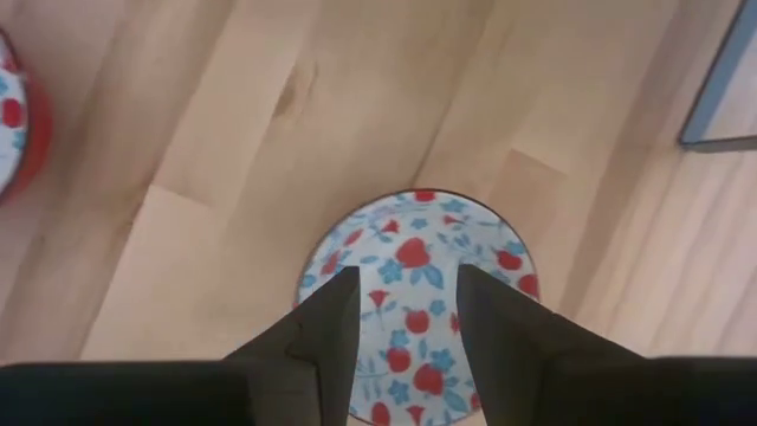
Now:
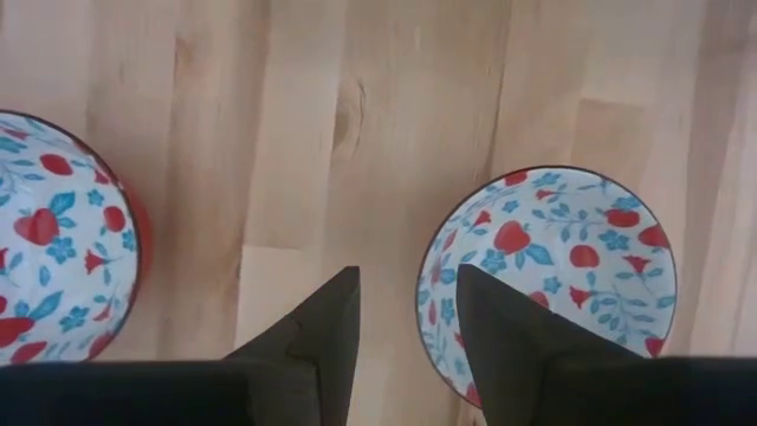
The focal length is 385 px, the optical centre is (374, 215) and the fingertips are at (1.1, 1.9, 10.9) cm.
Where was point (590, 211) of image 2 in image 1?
[486, 247]
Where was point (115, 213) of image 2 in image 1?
[14, 107]
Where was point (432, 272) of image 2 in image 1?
[325, 261]
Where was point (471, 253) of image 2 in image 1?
[372, 257]
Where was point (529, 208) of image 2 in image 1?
[435, 230]
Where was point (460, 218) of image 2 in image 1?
[367, 217]
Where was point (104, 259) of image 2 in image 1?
out of view
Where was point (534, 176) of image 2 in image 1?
[441, 199]
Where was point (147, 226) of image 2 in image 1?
[47, 132]
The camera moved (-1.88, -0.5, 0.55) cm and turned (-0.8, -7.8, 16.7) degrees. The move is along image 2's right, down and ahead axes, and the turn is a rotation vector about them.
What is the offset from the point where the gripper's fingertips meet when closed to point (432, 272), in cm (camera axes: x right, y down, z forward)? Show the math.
In image 1: (325, 261)
Lens distortion: small
Without the rotation = (325, 261) rotated by (0.8, 7.8, -16.7) degrees = (391, 260)
Parallax in x = 391 - 432 = -41 px
Pixels from centre = 391 - 374 = 17 px
Depth = (focal length * move right - pixels from centre * move ahead) / parallax = (385 * (-1.88) - 17 * 0.55) / (-41) = (-723.8 - 9.35) / (-41) = -733.15 / (-41) = 17.9 cm
Right of the camera = (x - centre x) * depth / focal length = (432 - 374) * 17.9 / 385 = 2.7 cm
Down from the camera = (y - centre y) * depth / focal length = (272 - 215) * 17.9 / 385 = 2.7 cm
Offset = (right, down, depth) - fingertips = (2.7, 2.7, 17.9) - (1.1, 1.9, 10.9) = (1.6, 0.8, 7.0) cm
If I closed now, would that point be between the fingertips? no
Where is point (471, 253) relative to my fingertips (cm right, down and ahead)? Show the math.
In image 1: (372, 257)
Lens distortion: small
Without the rotation = (372, 257) rotated by (0.8, 7.8, -16.7) degrees = (435, 243)
Parallax in x = 435 - 471 = -36 px
Pixels from centre = 435 - 374 = 61 px
Depth = (focal length * move right - pixels from centre * move ahead) / parallax = (385 * (-1.88) - 61 * 0.55) / (-36) = (-723.8 - 33.55) / (-36) = -757.35 / (-36) = 21.0 cm
Right of the camera = (x - centre x) * depth / focal length = (471 - 374) * 21.0 / 385 = 5.3 cm
Down from the camera = (y - centre y) * depth / focal length = (253 - 215) * 21.0 / 385 = 2.1 cm
Offset = (right, down, depth) - fingertips = (5.3, 2.1, 21.0) - (1.1, 1.9, 10.9) = (4.2, 0.2, 10.1) cm
If I closed now, would that point be between the fingertips? no
